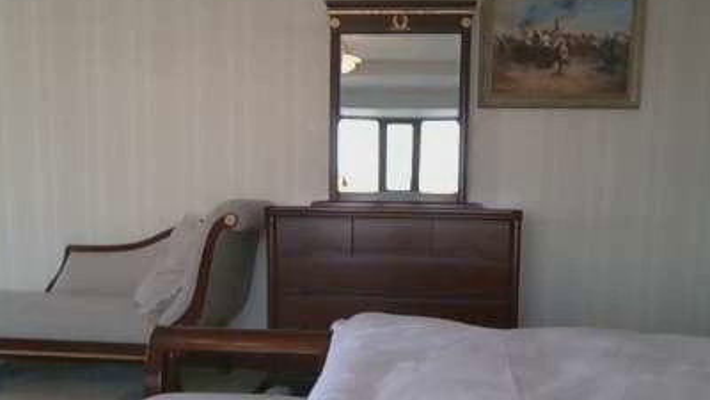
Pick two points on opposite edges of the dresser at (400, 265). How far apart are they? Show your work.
Real span ≈ 109.9 cm
Opposite edges: (268, 265), (517, 265)
Apparent span = 517 - 268 = 249 px
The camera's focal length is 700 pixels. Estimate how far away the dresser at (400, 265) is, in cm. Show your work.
Depth = focal length · real span / apparent span = 700 · 109.9 / 249 = 309.0 cm
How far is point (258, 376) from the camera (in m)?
3.35
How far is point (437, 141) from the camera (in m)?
3.46
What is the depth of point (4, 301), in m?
3.28
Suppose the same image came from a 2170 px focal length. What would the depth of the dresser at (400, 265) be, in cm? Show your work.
Depth = focal length · real span / apparent span = 2170 · 109.9 / 249 = 957.8 cm
